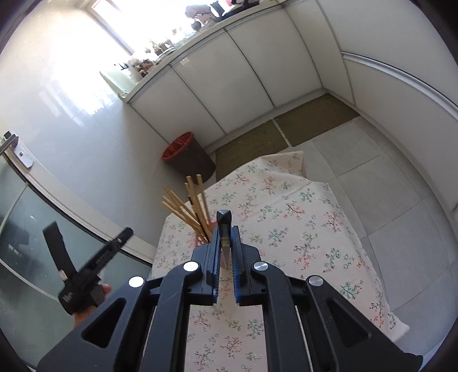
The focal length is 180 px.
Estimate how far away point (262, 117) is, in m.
1.179
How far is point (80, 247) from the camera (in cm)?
39.1
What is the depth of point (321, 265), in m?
0.296
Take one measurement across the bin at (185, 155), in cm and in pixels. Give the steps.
Real span ≈ 22.0 cm
Opposite edges: (176, 170), (203, 150)
Apparent span = sqrt((203 - 176)^2 + (170 - 150)^2) = 34 px
